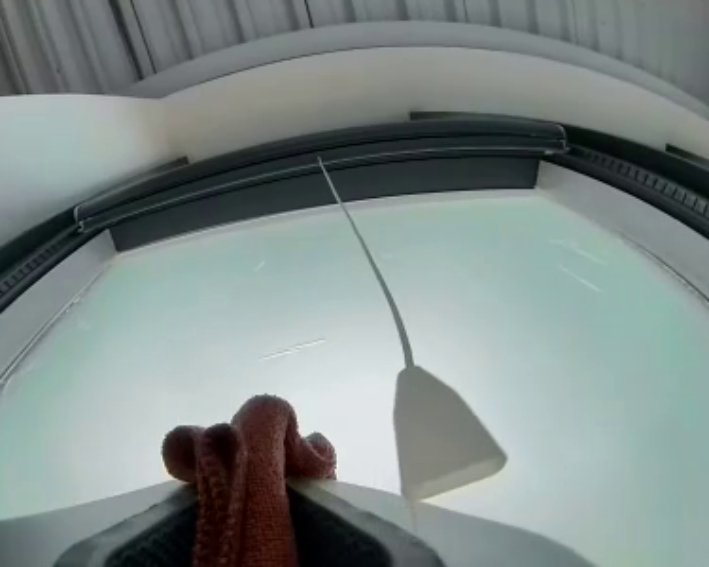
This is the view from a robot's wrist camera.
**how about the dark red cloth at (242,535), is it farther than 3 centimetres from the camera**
Yep.

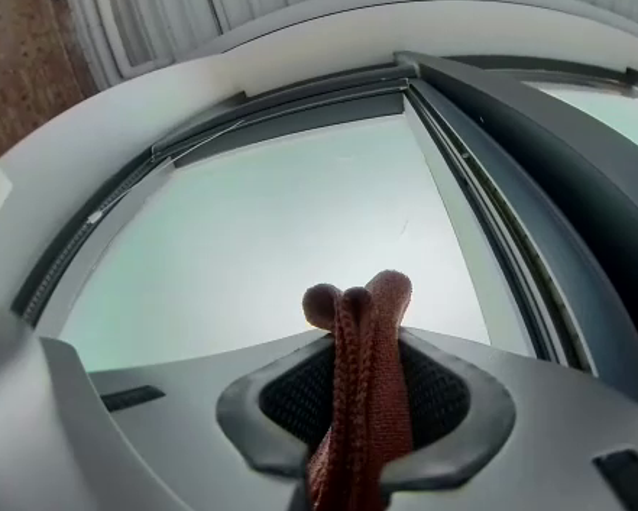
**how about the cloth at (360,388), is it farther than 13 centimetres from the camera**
Nope.

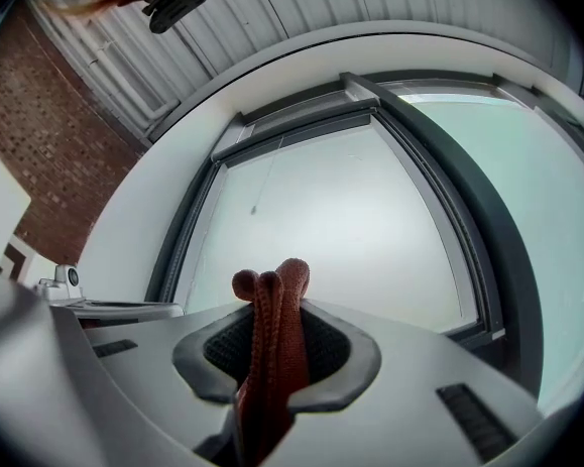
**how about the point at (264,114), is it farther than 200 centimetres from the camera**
Nope.

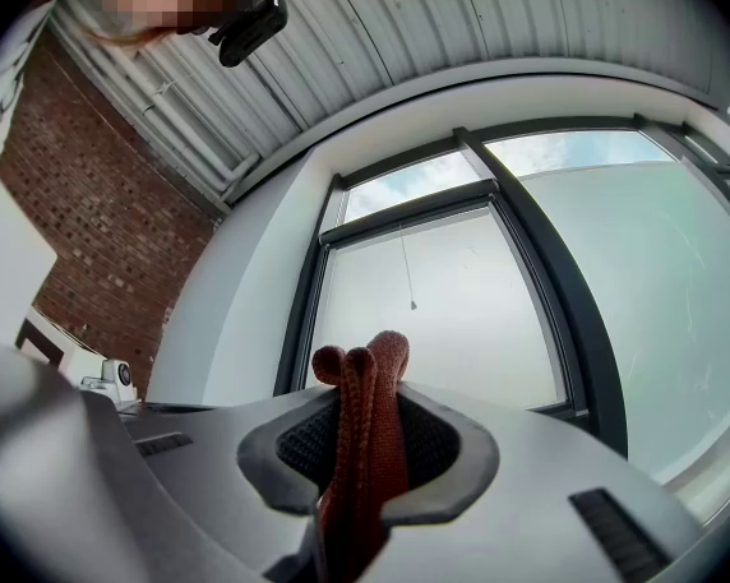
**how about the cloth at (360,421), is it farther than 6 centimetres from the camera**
Yep.

